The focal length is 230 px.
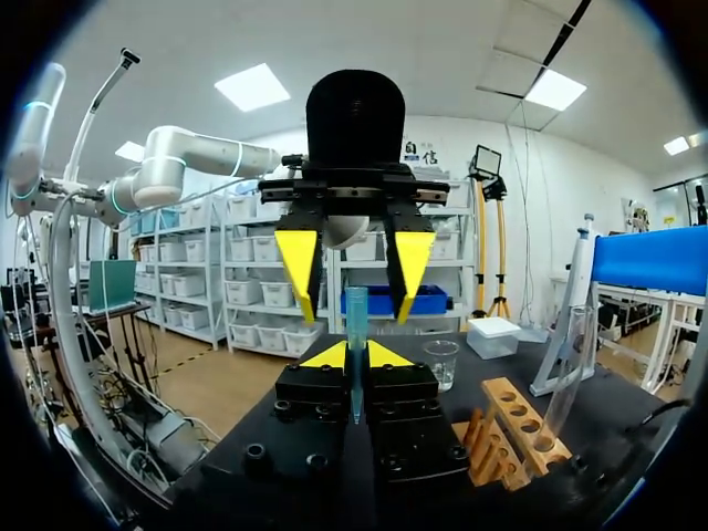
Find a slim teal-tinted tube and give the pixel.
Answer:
(354,344)

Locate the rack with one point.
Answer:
(514, 433)

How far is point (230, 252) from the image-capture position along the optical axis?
7.350 feet

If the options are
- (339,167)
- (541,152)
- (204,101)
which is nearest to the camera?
(339,167)

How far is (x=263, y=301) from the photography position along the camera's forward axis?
224.5 centimetres

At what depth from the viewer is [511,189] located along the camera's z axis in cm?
214.4

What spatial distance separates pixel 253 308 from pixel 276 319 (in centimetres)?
34.5

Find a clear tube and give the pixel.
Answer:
(564, 377)

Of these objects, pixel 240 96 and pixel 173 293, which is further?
pixel 173 293

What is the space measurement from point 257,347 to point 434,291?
5.817 feet

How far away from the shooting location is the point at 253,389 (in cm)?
144.6

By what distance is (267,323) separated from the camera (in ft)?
7.19

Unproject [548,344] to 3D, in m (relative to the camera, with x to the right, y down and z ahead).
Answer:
(0.497, 0.223, 0.431)

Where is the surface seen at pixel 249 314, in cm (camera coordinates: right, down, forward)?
(-125.1, 63.0, 241.3)

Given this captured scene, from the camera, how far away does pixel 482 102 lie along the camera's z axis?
1.84 metres

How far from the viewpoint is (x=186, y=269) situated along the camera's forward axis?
104.93 inches

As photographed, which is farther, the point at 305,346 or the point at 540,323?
the point at 540,323

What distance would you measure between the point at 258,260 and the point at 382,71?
210.3cm

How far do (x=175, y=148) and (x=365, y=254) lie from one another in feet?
5.34

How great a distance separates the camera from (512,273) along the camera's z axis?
2.15m
